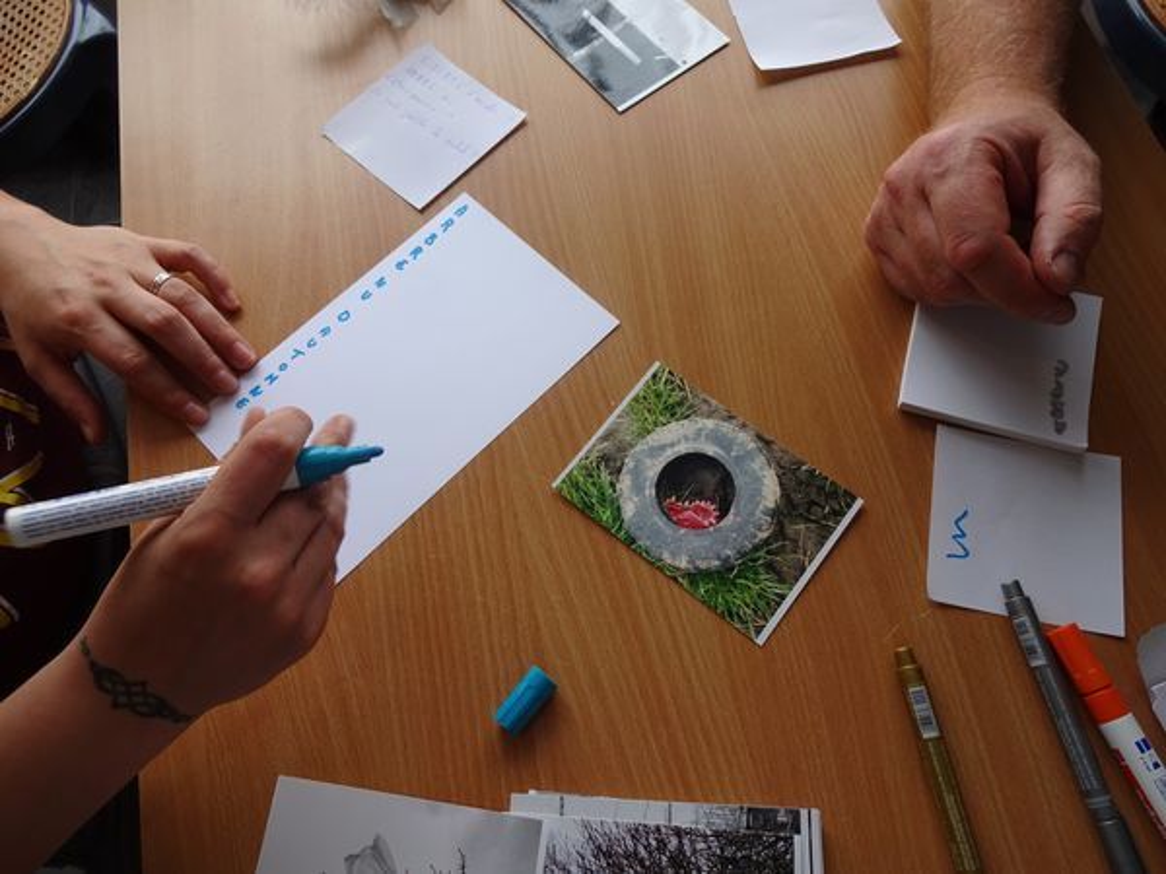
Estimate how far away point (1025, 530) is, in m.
0.639
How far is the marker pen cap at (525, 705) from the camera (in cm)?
58.3
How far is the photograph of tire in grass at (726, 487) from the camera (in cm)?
64.4
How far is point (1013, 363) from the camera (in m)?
0.686
